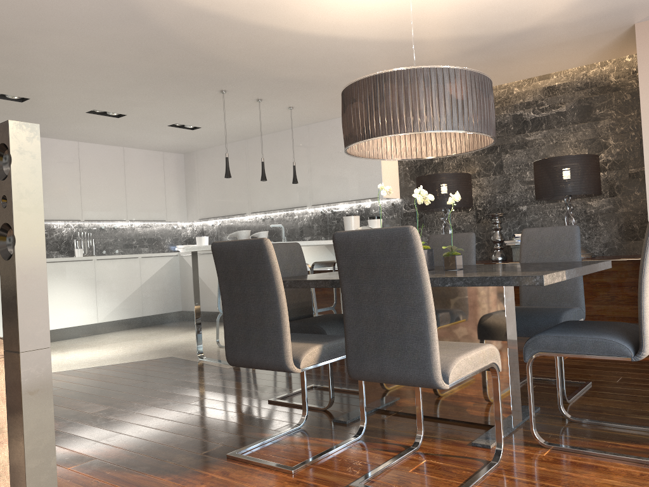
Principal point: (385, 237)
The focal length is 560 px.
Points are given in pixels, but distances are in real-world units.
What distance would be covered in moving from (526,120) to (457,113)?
3.45 meters

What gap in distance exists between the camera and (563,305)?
11.1ft

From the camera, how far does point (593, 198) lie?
5427 millimetres

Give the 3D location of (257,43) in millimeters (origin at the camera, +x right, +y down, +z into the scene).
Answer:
(-973, -1478, 4239)

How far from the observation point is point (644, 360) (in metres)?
3.90

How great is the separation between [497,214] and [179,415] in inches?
140

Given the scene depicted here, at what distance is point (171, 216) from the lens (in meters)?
8.30

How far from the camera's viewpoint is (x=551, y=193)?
5049mm

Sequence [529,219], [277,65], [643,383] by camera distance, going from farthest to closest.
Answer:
[529,219] → [277,65] → [643,383]

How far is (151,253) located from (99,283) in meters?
1.32

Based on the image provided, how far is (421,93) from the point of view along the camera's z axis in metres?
2.56

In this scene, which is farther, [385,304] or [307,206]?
[307,206]

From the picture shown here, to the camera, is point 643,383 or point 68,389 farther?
point 68,389

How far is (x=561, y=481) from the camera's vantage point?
2046 millimetres

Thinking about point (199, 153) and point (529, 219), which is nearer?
point (529, 219)

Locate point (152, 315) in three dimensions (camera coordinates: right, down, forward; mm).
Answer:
(-3233, 1073, 7720)

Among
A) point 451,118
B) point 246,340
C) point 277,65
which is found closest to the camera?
point 246,340

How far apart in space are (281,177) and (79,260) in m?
2.68

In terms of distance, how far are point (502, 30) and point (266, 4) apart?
1.80 meters

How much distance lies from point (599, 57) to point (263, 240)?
406 centimetres

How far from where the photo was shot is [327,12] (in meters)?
3.77

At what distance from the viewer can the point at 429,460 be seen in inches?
91.3

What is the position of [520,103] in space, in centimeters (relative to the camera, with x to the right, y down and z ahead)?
(141, -140, 583)
